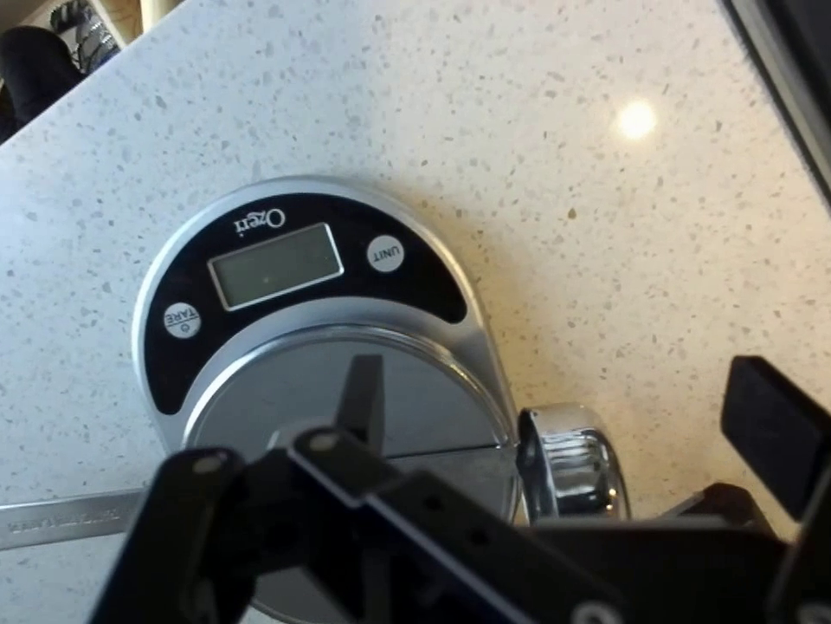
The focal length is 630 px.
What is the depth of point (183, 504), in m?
0.098
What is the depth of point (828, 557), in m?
0.079
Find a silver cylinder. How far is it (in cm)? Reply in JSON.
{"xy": [582, 464], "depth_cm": 20.3}
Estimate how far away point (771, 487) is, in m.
0.138
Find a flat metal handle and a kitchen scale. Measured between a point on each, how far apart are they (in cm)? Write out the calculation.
Flat metal handle: at (39, 524), depth ≈ 26.9 cm
Kitchen scale: at (350, 313), depth ≈ 26.5 cm
Offset in the image plane ≈ 15.9 cm
Depth offset = 26.9 − 26.5 = 0.4 cm
Total distance = √(offset in the image plane² + depth offset²) = √(15.9² + 0.4²) = 15.9 cm
